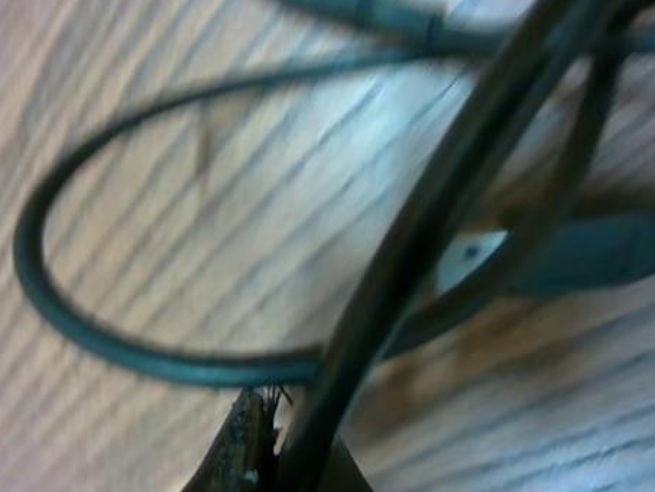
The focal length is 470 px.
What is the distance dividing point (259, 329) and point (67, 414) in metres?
0.078

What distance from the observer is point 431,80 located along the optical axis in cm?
9.7

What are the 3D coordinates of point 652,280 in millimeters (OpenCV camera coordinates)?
(60, 6, 91)

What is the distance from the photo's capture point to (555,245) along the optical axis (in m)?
0.086

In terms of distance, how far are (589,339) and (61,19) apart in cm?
15.0

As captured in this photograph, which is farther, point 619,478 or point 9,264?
point 9,264

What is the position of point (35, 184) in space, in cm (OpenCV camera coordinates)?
(-8.7, -1.8, 13.3)

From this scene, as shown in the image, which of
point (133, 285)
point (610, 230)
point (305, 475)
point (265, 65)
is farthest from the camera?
point (133, 285)

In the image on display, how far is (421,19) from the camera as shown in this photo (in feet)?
0.311

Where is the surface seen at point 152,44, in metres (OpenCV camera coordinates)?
(-0.044, -0.051, 0.114)

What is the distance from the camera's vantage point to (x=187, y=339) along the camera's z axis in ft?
0.407

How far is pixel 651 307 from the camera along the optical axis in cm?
9.1

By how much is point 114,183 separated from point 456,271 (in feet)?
0.299

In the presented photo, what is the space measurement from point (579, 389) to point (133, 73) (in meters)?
0.126

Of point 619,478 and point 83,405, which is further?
point 83,405

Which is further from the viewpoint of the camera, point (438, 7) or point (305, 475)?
point (438, 7)

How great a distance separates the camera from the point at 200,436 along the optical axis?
0.419 feet

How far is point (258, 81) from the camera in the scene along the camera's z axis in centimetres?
10.8

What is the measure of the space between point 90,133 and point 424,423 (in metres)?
0.114

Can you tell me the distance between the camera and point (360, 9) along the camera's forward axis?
9.8 centimetres

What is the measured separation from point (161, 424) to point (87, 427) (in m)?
0.029

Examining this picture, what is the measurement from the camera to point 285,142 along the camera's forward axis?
0.354 feet

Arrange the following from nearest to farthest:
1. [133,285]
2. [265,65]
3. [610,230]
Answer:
[610,230] → [265,65] → [133,285]
